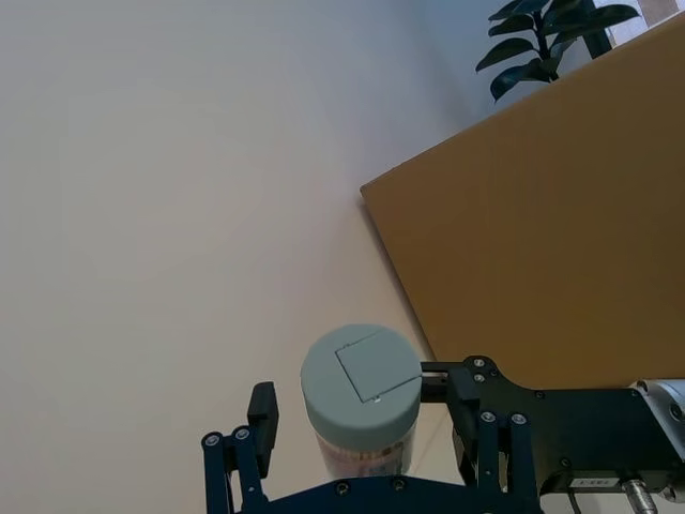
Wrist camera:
the spot at pixel (60, 210) camera depth	428 mm
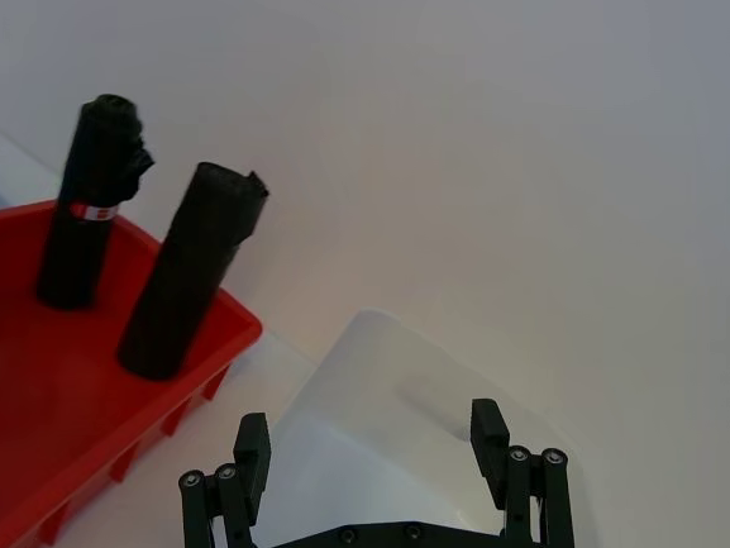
the spot at pixel (147, 465) camera depth	313 mm
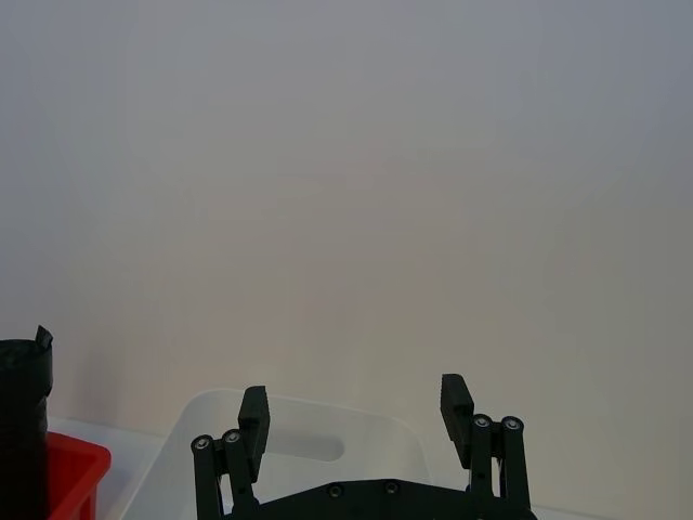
the spot at pixel (632, 133) camera depth	325 mm
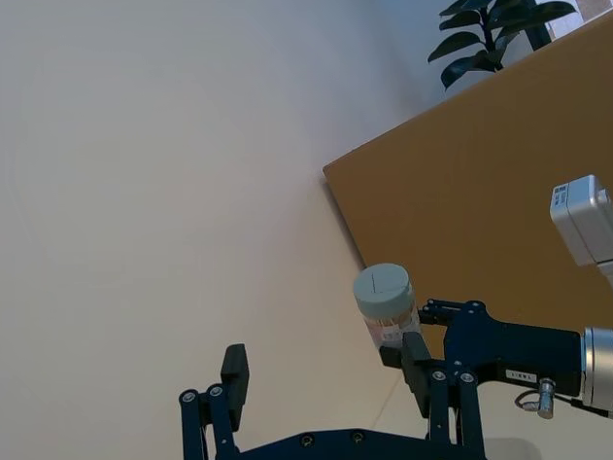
the spot at pixel (283, 36) camera depth	912 mm
